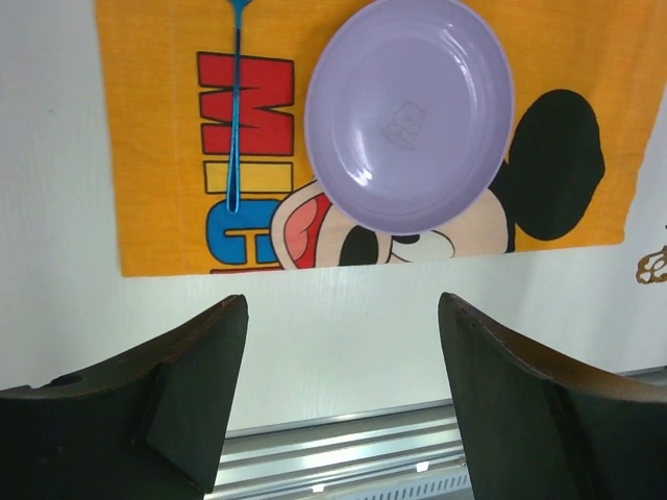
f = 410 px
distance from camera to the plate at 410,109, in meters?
0.366 m
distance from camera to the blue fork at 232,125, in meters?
0.325 m
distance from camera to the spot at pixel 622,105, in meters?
0.443 m
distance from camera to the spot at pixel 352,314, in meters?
0.421 m
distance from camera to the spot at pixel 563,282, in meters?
0.507 m
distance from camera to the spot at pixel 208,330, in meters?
0.108 m
